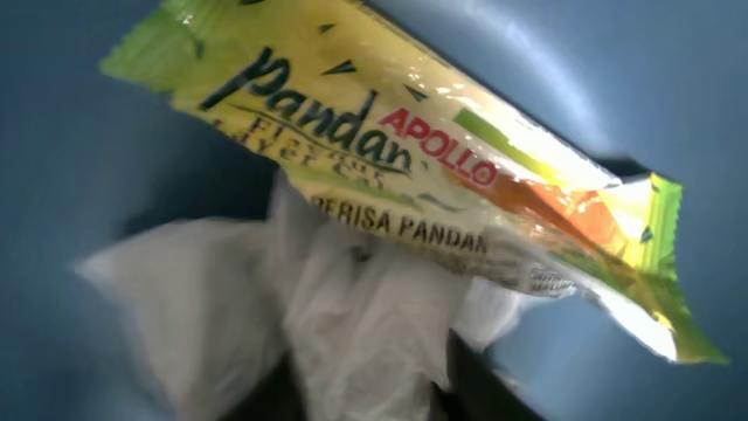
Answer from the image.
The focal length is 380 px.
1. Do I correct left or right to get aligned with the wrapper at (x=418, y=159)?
right
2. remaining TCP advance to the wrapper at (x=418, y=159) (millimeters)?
10
